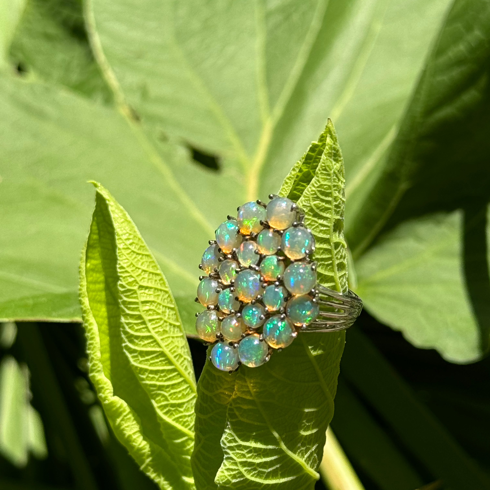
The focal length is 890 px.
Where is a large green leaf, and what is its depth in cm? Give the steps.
Position in the image: (136, 348)
Edges: (97, 186), (173, 488)
Span in the image = √((173 − 97)² + (488 − 186)²) = 311 px
True span ≈ 4.7 cm
Depth = focal length × true span / span in the image = 890 × 4.7 / 311 = 13.5 cm
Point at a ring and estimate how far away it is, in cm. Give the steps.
Position in the image: (264, 286)
Edges: (248, 366), (282, 197)
Span in the image = √((282 − 248)² + (366 − 197)²) = 172 px
True span ≈ 2.4 cm
Depth = focal length × true span / span in the image = 890 × 2.4 / 172 = 12.4 cm
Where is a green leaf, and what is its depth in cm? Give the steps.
Position in the image: (422, 286)
Edges: (397, 227), (455, 361)
Span in the image = √((455 − 397)² + (361 − 227)²) = 146 px
True span ≈ 3.1 cm
Depth = focal length × true span / span in the image = 890 × 3.1 / 146 = 18.9 cm
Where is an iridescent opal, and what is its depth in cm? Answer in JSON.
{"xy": [280, 213], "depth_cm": 12.1}
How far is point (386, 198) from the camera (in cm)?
19.4
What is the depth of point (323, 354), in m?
0.127
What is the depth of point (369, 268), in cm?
20.2
